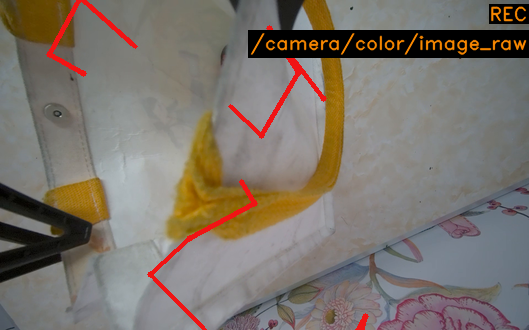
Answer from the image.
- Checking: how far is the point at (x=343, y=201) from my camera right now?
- The camera is 33.8 cm from the point at (x=343, y=201).
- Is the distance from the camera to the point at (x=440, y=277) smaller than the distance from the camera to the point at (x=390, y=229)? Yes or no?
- Yes.
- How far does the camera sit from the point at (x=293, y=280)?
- I'd say 36.2 cm.
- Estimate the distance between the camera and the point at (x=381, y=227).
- Roughly 34.7 cm.
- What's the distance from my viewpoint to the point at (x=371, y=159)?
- Estimated at 32.7 cm.
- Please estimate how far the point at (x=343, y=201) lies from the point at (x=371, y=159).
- It comes to 8.4 cm.
